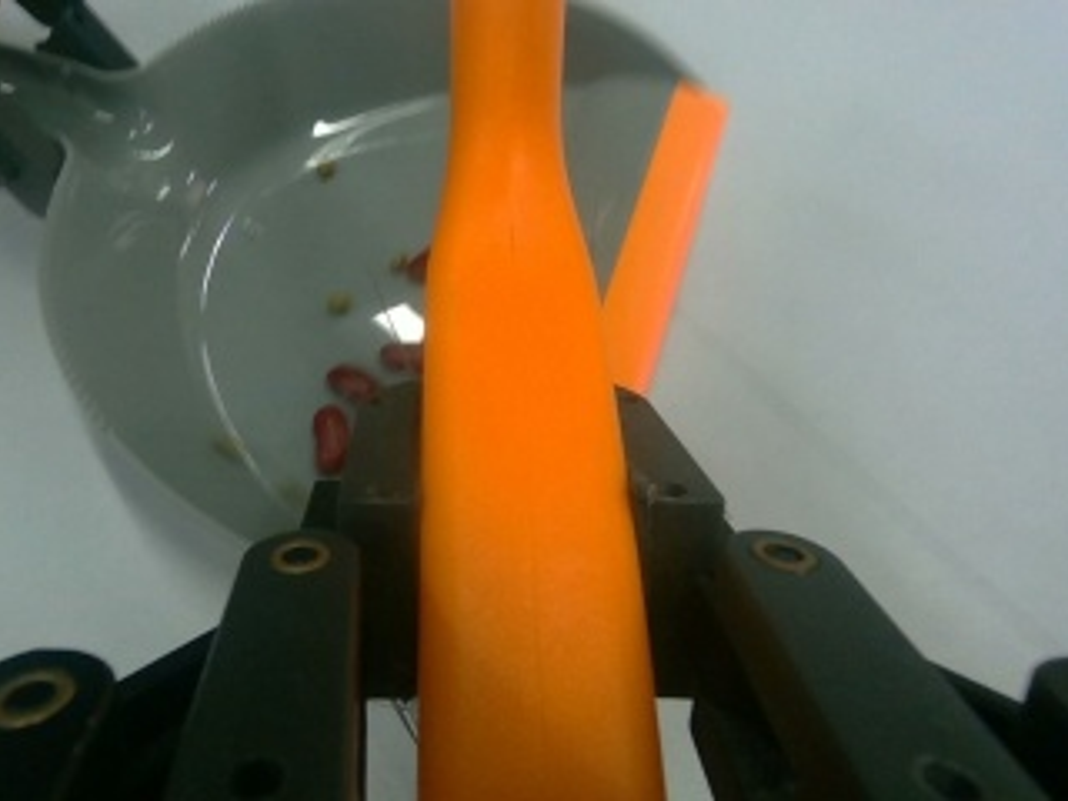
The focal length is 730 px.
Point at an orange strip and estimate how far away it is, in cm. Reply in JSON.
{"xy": [662, 235], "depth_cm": 19.4}
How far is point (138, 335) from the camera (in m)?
0.18
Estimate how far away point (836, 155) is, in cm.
20.1
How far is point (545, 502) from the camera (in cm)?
7.6
